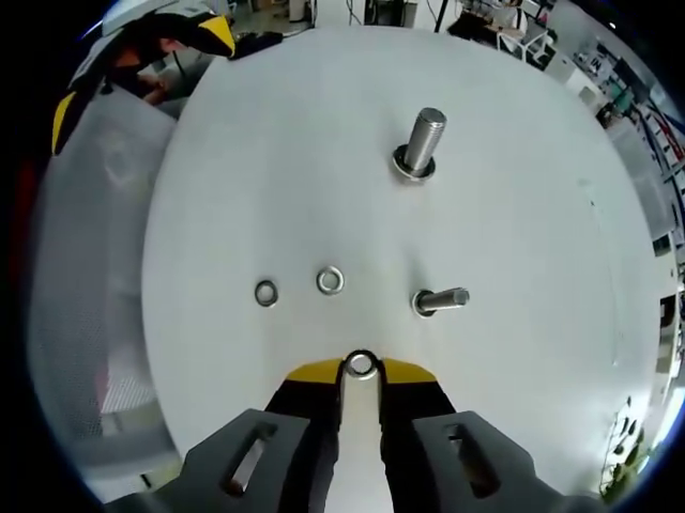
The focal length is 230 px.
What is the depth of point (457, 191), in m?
0.174
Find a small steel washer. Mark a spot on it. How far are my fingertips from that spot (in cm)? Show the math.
Where the fingertips would meet: at (358, 364), depth ≈ 12.5 cm
Small steel washer: at (329, 271), depth ≈ 15.6 cm
Ahead = object depth - fingertip depth = 15.6 - 12.5 = 3.1 cm
Right of the fingertips ≈ -2.0 cm
Down from the fingertips ≈ -5.4 cm
Straight-line distance = √(ahead² + right² + down²) = √(3.1² + (-2.0)² + (-5.4)²) = 6.5 cm
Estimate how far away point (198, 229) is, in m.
0.164
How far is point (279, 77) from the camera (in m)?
0.218
